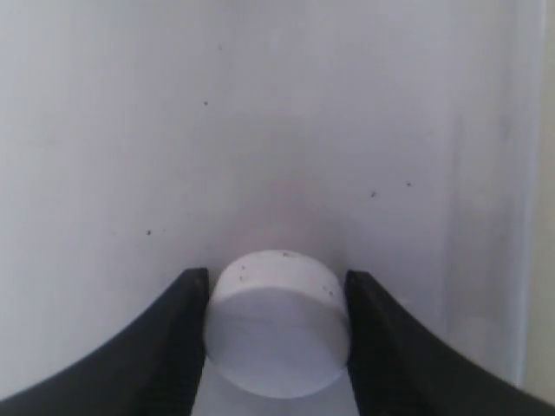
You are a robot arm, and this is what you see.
Measured in 3D, the distance from point (345,58) to point (297,152) is 2.8 cm.
Given point (397,383) and point (402,75), the farther one from the lens is point (402,75).
The distance from the camera to point (528,374) comes out to 12.8 cm.
Looking through the camera, point (523,264) is about 12.4 cm away.
